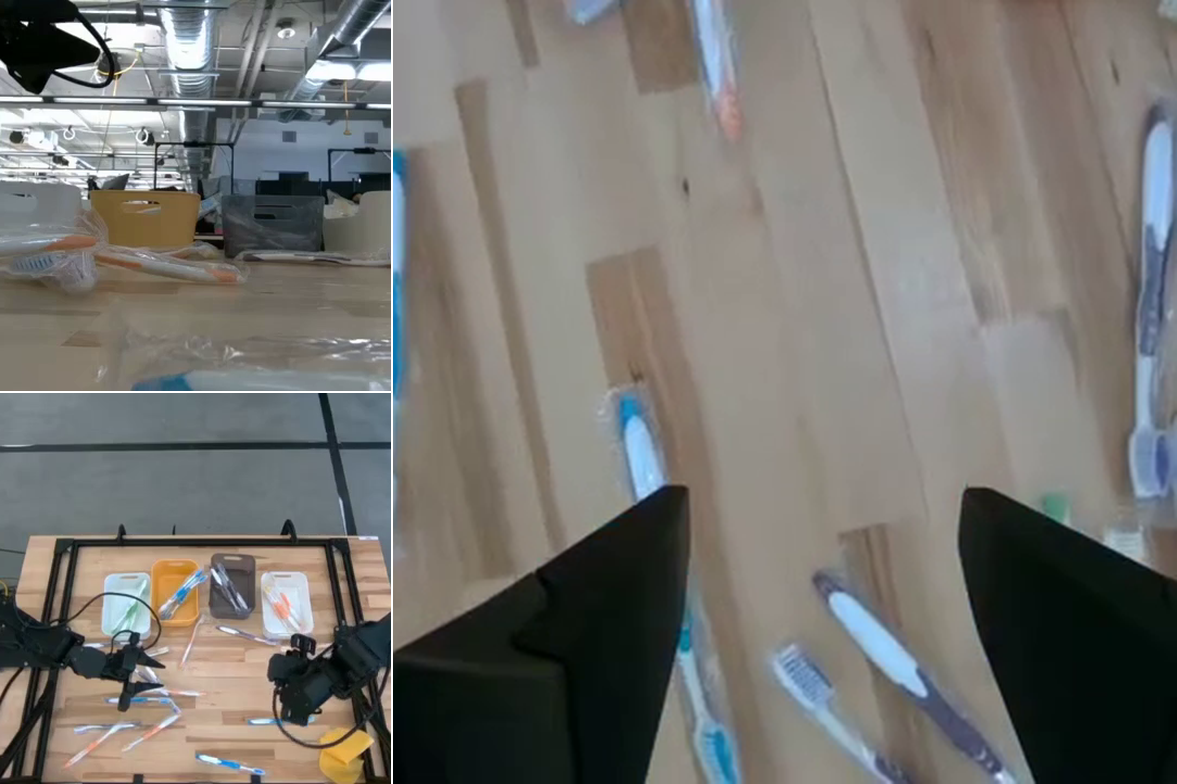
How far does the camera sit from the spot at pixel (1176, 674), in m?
Roughly 0.06 meters.
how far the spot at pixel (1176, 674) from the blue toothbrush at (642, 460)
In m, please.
roughly 0.28 meters
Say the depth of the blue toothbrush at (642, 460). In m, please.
Looks like 0.32 meters.
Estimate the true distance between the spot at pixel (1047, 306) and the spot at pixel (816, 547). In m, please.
My estimate is 0.16 meters.
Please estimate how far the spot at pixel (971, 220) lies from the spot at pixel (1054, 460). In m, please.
About 0.12 meters apart.
